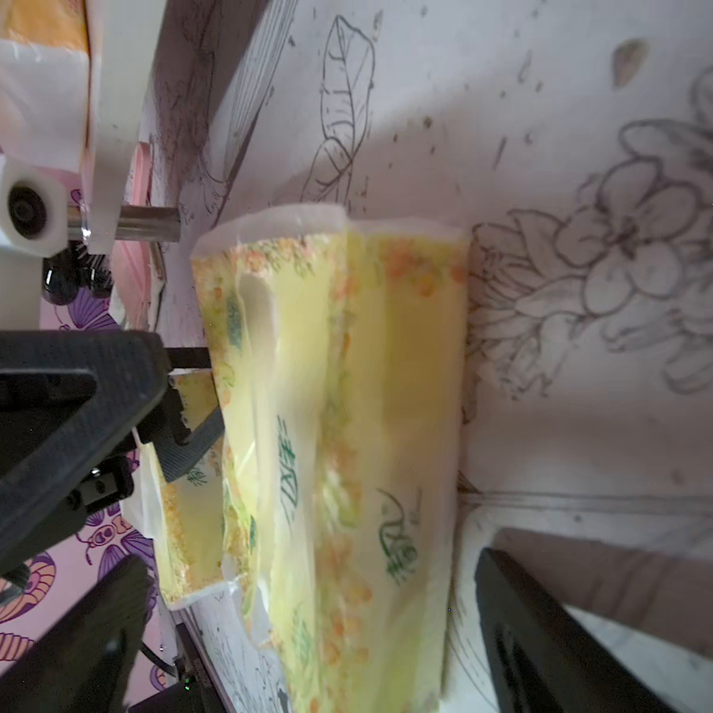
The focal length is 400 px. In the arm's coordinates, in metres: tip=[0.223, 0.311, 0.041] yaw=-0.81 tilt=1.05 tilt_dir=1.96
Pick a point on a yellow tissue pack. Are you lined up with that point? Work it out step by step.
Yellow tissue pack: at (361, 622)
Going straight down, the gripper lands at: (429, 529)
Gap right in the image ≈ 0.007 m, ignoring height (the point only appears left of the landing spot because of the viewpoint)
Gap up in the image ≈ -0.008 m
Image right, in the arm's axes = (cos(yaw), sin(yaw)) = (cos(-0.81), sin(-0.81)) = (0.689, -0.724)
Image up, in the arm's axes = (-sin(yaw), cos(yaw)) = (0.724, 0.689)
Move = gap right × image right + gap up × image up = 0.007 × (0.689, -0.724) + (-0.008) × (0.724, 0.689) = (-0.001, -0.011) m
Goal = tip + move = (0.223, 0.311) + (-0.001, -0.011) = (0.222, 0.300) m
Length of the move = √((-0.001)² + (-0.011)²) = 0.011 m
Lined up (within 0.02 m)? 0.011 < 0.02, so yes
